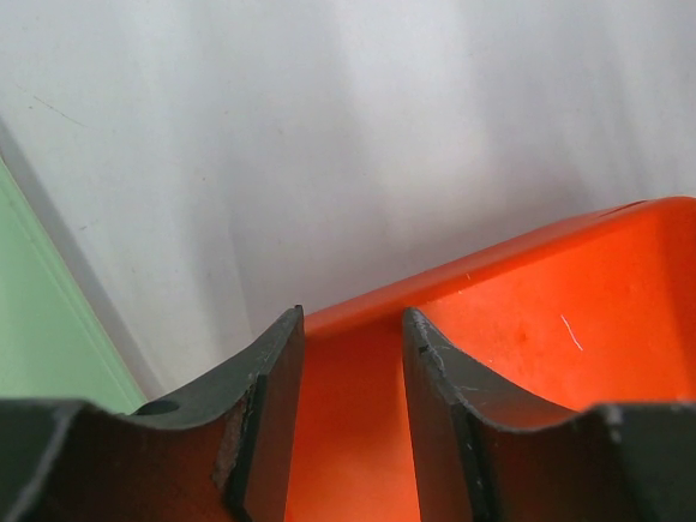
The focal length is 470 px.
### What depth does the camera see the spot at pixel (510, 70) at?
230 millimeters

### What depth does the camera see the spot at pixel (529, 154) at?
229 millimeters

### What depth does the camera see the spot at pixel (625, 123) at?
235 millimeters

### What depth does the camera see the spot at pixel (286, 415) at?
115 millimeters

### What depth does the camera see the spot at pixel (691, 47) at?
240 millimeters

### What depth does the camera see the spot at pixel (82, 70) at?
210 millimeters

